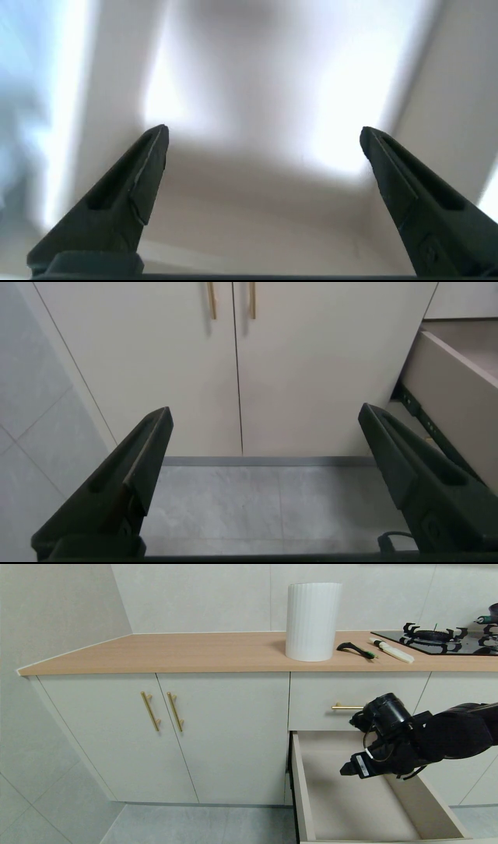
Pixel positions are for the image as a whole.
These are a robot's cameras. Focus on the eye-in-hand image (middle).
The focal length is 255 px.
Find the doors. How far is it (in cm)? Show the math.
Pixel: (311, 367)
Edges: (239, 368), (400, 368)
Apparent span = 400 - 239 = 161 px
True span: about 39.0 cm
Distance = focal length * true span / apparent span = 255 * 39.0 / 161 = 61.8 cm
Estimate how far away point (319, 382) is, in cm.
63.3
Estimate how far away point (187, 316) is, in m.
0.533
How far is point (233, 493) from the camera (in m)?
0.843
